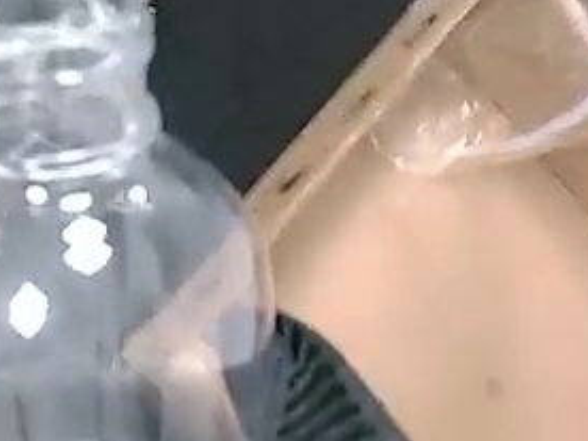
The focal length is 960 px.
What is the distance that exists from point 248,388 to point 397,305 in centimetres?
19.9

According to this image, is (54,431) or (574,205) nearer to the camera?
(54,431)

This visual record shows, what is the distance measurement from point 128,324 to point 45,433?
15 millimetres

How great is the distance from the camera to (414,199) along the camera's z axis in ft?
1.02

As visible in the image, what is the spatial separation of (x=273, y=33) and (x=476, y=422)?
0.14 metres

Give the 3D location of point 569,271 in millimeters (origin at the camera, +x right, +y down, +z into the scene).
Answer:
(87, 16, 333)

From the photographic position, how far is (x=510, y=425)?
0.32 metres

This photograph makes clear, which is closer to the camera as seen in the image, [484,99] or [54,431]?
[54,431]

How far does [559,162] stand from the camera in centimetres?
32.9

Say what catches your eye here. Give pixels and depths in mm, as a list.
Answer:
- uncapped bottle [67,246]: 99 mm

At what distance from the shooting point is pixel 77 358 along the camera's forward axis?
3.97 inches

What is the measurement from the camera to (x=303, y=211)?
0.29 meters

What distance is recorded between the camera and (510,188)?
327mm

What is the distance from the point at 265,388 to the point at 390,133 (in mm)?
205

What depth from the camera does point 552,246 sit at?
1.087ft

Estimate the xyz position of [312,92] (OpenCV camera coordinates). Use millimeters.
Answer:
(6, -39, 303)

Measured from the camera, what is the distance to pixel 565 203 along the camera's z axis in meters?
0.34
